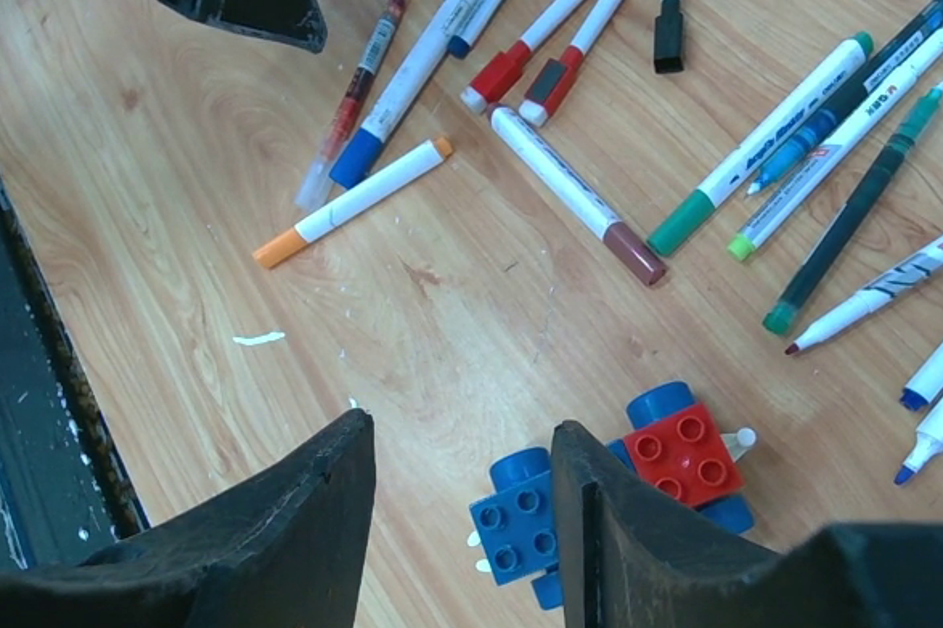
Fingers closer to the blue-and-red block at (672, 448) or the orange cap at (288, 241)?
A. the blue-and-red block B. the orange cap
A.
left/right distance from the fingertips to the small blue pen cap at (360, 153)
A. 0.06 metres left B. 0.06 metres right
A.
How far must the jaws travel forward to reach the level of the small blue pen cap at (360, 153)?
A. 0.23 metres B. 0.05 metres C. 0.08 metres D. 0.14 metres
A.
